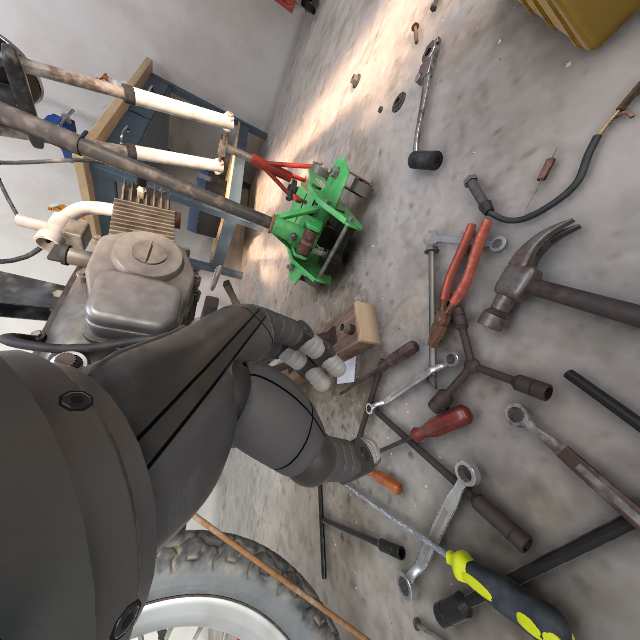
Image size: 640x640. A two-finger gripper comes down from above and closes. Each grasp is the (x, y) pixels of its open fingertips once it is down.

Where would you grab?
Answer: [[354, 520], [356, 542]]

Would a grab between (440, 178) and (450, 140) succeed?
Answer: No

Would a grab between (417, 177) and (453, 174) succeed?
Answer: No

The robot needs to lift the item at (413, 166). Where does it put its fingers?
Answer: [[420, 177], [434, 149]]

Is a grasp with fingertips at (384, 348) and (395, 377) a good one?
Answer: Yes

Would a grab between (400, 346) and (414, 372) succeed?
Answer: No

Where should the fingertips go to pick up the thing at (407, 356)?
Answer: [[374, 367], [382, 388]]

